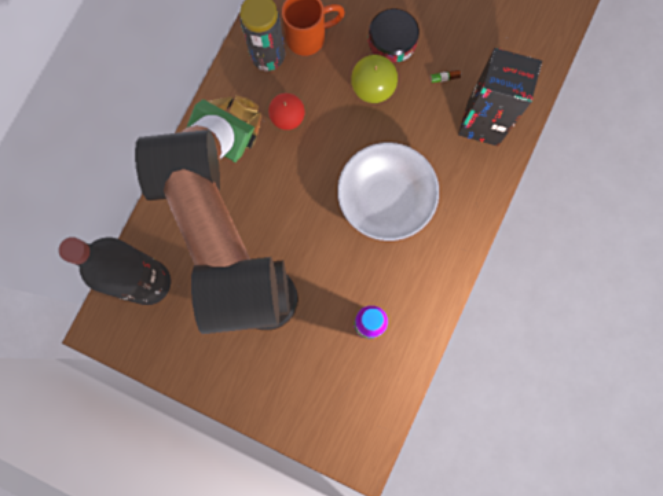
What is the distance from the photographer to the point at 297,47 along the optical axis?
106.3 centimetres

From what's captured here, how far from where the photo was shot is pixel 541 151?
192.2 cm

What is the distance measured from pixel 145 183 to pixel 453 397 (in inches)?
51.80

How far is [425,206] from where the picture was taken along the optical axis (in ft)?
3.332

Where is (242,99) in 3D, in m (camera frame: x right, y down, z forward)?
(-0.139, -0.232, 0.981)

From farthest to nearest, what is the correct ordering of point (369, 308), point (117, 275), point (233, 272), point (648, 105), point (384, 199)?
point (648, 105)
point (384, 199)
point (369, 308)
point (117, 275)
point (233, 272)

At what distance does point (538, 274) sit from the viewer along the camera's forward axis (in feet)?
6.084

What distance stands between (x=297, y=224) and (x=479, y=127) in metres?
0.330

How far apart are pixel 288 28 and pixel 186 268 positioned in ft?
1.392

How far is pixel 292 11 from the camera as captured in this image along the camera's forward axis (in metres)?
1.056

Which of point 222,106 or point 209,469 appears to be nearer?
point 209,469

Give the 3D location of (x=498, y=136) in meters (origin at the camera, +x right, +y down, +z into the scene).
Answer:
(0.269, -0.179, 1.016)

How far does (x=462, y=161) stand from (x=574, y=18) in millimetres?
325

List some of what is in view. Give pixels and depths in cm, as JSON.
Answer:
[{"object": "jar", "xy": [263, 32], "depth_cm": 96.1}, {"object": "bowl", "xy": [388, 191], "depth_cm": 103.9}, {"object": "bottle", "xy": [117, 269], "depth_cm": 80.7}]

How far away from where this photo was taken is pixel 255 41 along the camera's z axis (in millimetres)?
983

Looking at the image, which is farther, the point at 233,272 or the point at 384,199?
the point at 384,199

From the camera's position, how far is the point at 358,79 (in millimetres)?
1016

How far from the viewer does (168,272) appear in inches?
39.88
